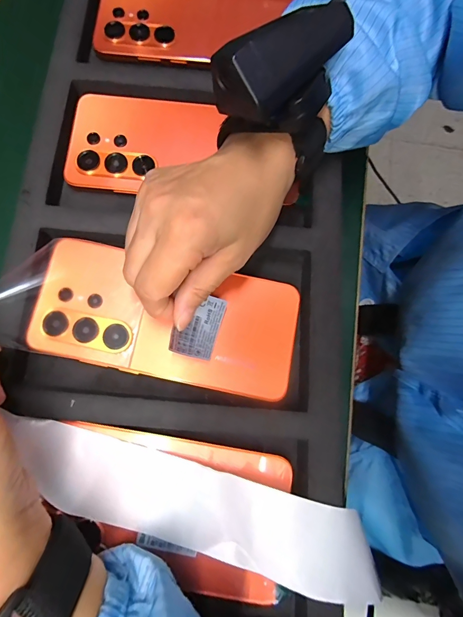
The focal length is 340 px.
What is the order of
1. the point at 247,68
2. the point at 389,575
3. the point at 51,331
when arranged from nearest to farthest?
the point at 247,68 → the point at 51,331 → the point at 389,575

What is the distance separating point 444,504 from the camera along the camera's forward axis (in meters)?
0.236

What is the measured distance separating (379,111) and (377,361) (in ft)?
0.796

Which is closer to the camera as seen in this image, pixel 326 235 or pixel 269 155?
pixel 269 155

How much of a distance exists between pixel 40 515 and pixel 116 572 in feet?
0.180

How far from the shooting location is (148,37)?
24.6cm

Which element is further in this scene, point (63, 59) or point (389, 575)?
point (389, 575)

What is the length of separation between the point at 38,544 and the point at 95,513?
0.055 m

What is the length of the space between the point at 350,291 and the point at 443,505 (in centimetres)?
15.4

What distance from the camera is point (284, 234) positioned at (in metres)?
0.228

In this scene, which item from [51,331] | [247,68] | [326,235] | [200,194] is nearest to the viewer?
[247,68]

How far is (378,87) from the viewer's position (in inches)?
7.15

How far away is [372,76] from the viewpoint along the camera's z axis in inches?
7.01

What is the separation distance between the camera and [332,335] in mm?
228

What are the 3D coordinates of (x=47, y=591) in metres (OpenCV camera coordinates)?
(-0.075, 0.110, 0.141)

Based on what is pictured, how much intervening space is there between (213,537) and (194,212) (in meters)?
0.182

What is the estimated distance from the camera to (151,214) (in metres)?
0.168

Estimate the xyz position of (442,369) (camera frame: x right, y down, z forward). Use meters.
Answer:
(0.141, 0.038, 0.254)

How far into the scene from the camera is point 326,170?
23.4cm

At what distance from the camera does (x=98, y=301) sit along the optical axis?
0.219 meters

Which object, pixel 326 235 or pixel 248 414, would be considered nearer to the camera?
pixel 248 414

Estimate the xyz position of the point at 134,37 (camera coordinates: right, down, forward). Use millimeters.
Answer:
(-79, -219, 242)

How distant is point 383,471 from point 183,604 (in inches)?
10.18
